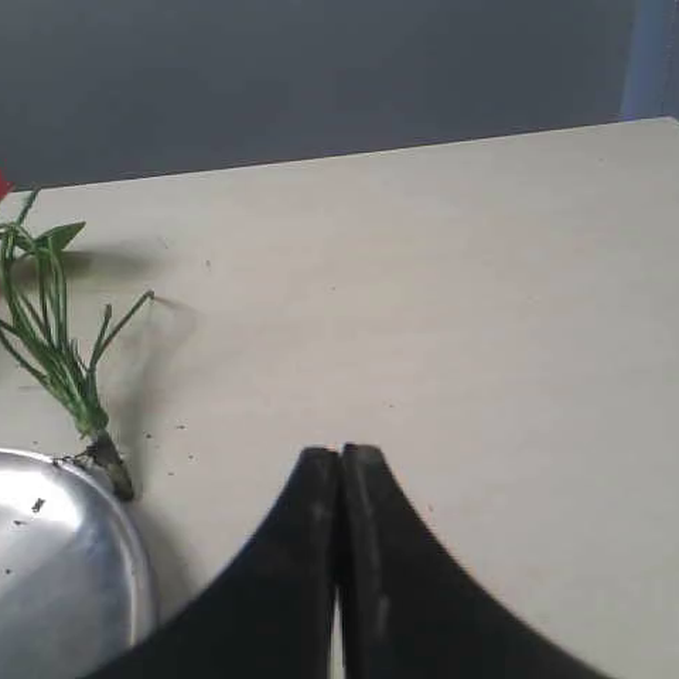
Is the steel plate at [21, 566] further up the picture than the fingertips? No.
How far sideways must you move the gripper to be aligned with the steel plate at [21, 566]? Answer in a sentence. The lateral shift required before the jaws line up with the steel plate at [21, 566] is 14.4cm left.
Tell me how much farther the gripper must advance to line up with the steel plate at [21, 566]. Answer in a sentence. Along where the gripper points, the separation between its tips and the steel plate at [21, 566] is 16.0cm.
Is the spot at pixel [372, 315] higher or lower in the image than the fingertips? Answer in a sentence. The spot at pixel [372, 315] is higher in the image.
